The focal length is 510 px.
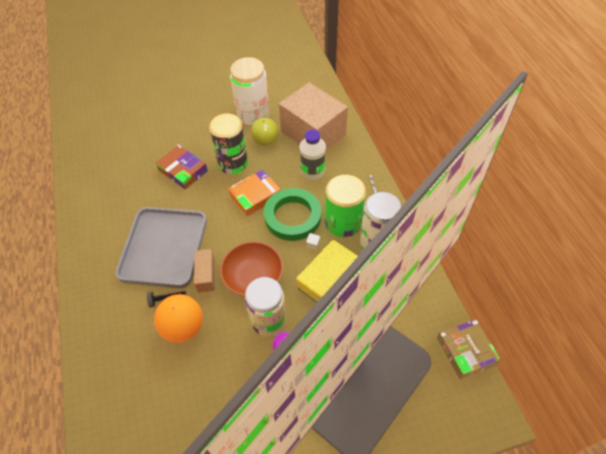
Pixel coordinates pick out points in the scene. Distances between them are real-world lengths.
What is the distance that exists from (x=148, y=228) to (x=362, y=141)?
0.51m

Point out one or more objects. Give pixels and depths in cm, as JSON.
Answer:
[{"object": "monitor", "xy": [362, 323], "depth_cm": 60.9}, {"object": "jar", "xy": [250, 90], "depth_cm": 109.8}, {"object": "box", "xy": [468, 349], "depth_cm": 84.4}, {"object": "bottle", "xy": [312, 155], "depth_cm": 103.0}]

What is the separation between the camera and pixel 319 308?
0.44 meters

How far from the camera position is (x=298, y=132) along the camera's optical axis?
1120mm

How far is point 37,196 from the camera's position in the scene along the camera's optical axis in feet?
7.17

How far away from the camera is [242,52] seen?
4.415 ft

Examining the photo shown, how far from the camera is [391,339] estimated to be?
87.4 centimetres

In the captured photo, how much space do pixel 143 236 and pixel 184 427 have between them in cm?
38.8

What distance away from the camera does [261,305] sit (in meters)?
0.80

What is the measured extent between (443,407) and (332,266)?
0.970 ft

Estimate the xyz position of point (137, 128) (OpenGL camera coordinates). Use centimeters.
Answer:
(-39.1, 23.4, -119.3)

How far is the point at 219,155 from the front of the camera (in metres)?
1.06

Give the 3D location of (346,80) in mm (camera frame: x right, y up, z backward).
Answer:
(200, 681, -2374)

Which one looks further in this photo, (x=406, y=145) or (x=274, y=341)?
(x=406, y=145)

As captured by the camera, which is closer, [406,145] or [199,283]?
[199,283]

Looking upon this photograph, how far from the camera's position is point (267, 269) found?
0.96 metres

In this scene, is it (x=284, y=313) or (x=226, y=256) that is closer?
(x=284, y=313)

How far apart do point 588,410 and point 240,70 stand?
115.1 centimetres
